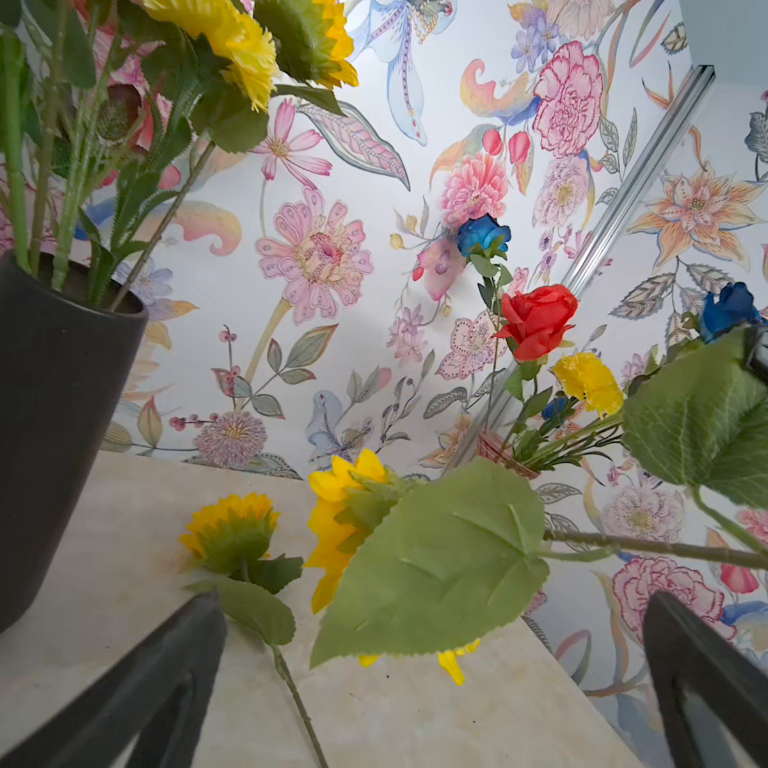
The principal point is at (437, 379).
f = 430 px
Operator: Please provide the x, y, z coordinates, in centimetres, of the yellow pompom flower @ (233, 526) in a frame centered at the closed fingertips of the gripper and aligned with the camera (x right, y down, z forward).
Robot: [-18.5, 8.1, 30.1]
